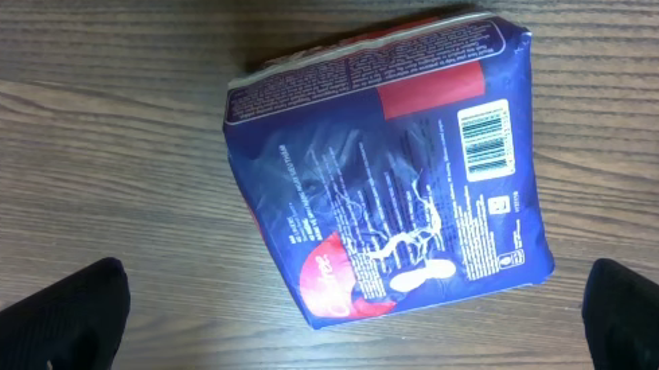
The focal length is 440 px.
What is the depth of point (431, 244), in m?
0.188
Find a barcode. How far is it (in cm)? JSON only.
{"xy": [484, 120], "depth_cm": 16.0}
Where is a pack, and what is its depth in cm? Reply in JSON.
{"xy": [377, 125], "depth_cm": 16.0}
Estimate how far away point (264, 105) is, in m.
0.167
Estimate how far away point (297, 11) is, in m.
0.198
